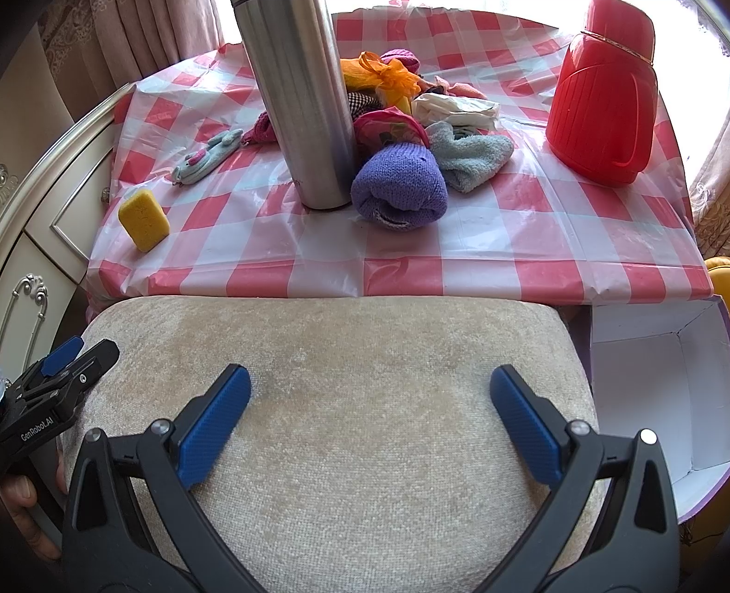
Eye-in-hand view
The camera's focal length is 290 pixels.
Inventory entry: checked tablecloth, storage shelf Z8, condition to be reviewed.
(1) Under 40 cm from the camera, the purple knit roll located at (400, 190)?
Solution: Yes.
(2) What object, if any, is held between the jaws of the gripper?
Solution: The gripper's jaws are open and hold nothing.
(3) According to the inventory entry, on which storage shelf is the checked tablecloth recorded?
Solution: The checked tablecloth is recorded on storage shelf Z8.
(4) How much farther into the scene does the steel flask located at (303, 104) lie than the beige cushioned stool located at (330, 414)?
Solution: 4.1 cm.
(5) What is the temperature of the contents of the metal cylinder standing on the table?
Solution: The photo cannot show that.
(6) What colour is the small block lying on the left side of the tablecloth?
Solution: Yellow.
